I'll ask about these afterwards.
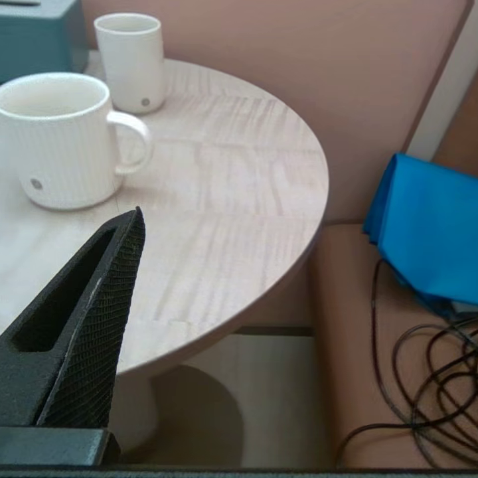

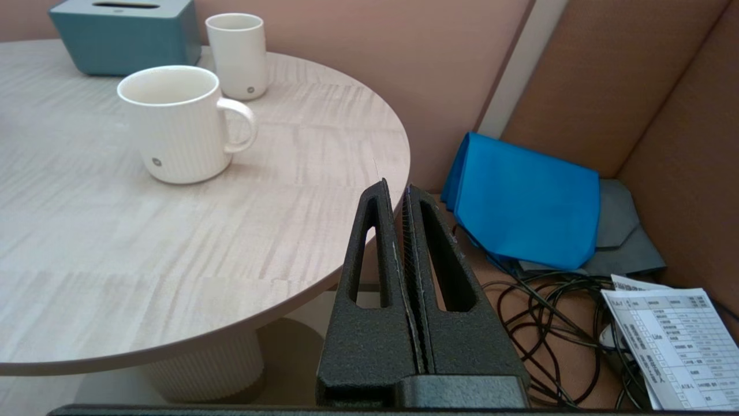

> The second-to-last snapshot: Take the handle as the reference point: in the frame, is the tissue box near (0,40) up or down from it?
Up
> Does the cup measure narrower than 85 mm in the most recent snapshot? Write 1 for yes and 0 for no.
0
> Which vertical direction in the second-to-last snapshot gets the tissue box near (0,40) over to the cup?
Down
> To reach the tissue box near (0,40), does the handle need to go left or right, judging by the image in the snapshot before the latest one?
Left
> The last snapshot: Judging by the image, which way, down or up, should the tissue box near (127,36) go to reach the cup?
Down
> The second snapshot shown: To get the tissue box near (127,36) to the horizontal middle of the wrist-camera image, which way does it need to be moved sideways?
Right
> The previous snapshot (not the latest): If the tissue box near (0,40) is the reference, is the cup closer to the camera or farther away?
Closer
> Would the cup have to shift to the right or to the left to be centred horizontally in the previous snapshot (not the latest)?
Right
